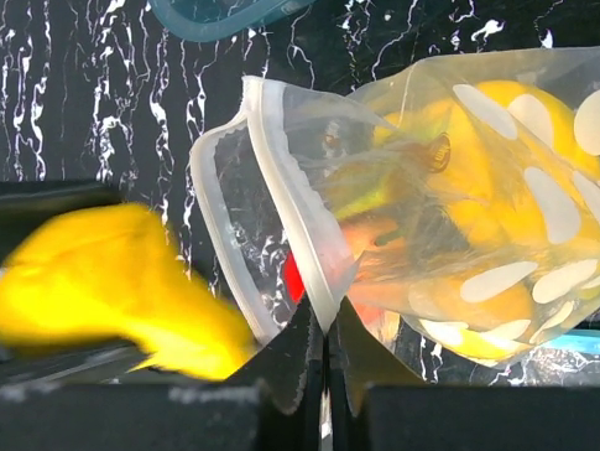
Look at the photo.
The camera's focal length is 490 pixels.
| closer one (point (205, 91), point (194, 328)) | Point (194, 328). |
| depth reading for point (147, 314) | 146 mm. |
| distance camera to point (87, 24) | 572 mm. |
